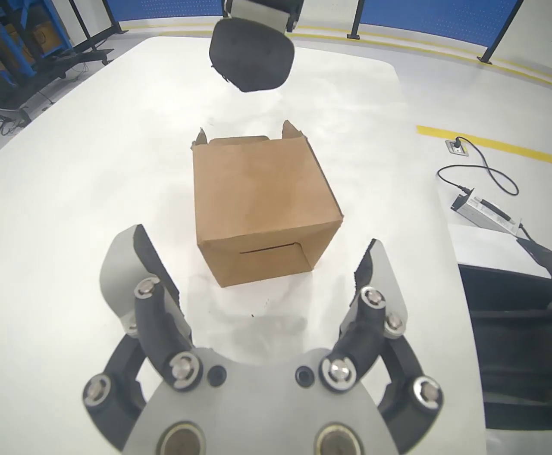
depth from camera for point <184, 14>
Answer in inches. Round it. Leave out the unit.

88

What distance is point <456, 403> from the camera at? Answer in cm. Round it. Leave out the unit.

13

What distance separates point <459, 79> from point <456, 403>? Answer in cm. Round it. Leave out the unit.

274

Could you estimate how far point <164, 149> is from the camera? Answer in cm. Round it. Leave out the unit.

26

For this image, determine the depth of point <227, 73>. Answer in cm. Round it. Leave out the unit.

15

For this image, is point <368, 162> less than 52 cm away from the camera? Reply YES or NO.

YES

